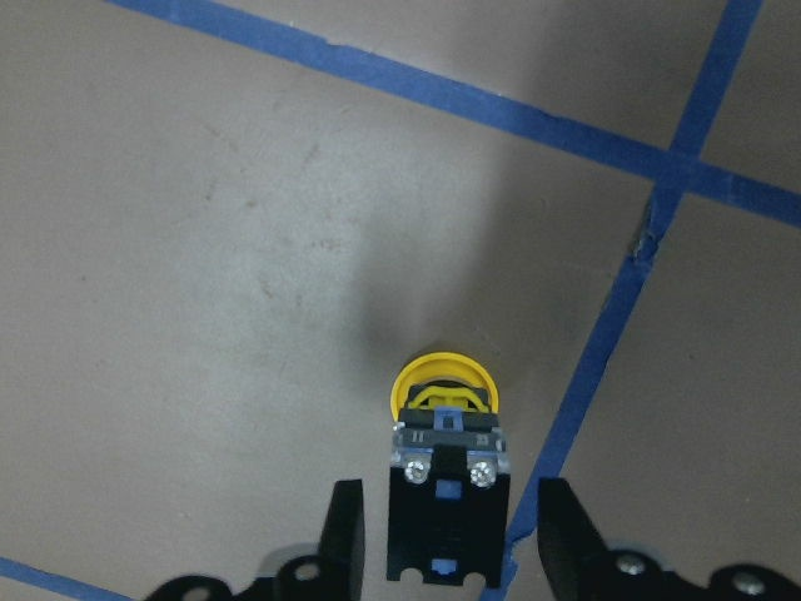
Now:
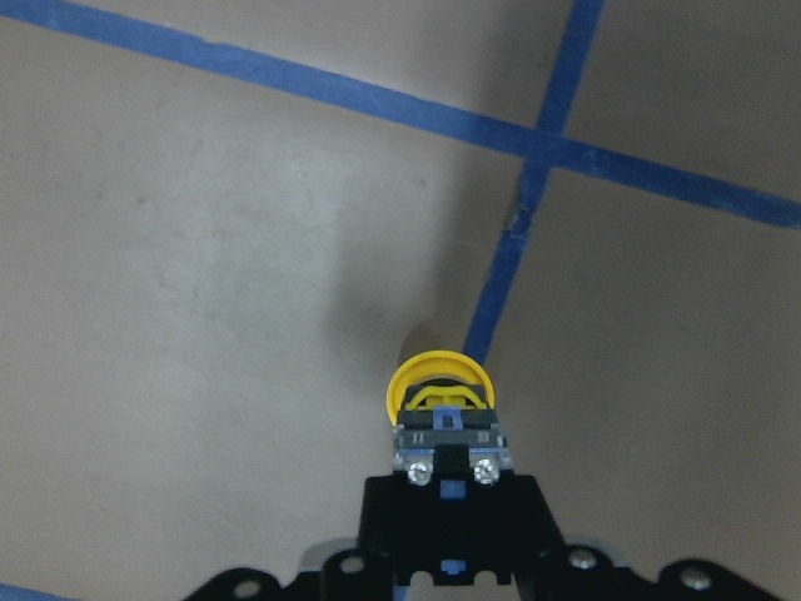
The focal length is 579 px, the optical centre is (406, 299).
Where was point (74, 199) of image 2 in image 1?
[183, 199]
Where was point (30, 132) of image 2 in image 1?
[145, 128]
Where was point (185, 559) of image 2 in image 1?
hidden
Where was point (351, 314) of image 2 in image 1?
[454, 333]
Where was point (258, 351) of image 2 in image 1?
[354, 364]
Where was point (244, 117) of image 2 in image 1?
[363, 123]
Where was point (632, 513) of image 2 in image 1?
hidden
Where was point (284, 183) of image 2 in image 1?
[398, 194]
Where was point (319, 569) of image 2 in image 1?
on the gripper
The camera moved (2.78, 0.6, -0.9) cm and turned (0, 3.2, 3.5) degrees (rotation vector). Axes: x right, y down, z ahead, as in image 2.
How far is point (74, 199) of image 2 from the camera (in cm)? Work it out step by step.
Same point in image 1: (183, 199)
Lens distortion: small
With the camera's turn undone = (183, 199) rotated by (0, -3.2, -3.5) degrees = (139, 212)
Disparity in x = 139 − 74 = 65 px
Pixels from centre = 139 − 406 = -267 px
Depth = (focal length × move right − pixels from centre × move ahead) / disparity = (579 × 2.78 − (-267) × (-0.9)) / 65 = (1609.62 − 240.3) / 65 = 1369.32 / 65 = 21.1 cm
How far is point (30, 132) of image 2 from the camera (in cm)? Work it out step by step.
Same point in image 1: (145, 128)
Lens distortion: small
With the camera's turn undone = (145, 128) rotated by (0, -3.2, -3.5) degrees = (95, 141)
Disparity in x = 95 − 30 = 65 px
Pixels from centre = 95 − 406 = -311 px
Depth = (focal length × move right − pixels from centre × move ahead) / disparity = (579 × 2.78 − (-311) × (-0.9)) / 65 = (1609.62 − 279.9) / 65 = 1329.72 / 65 = 20.5 cm
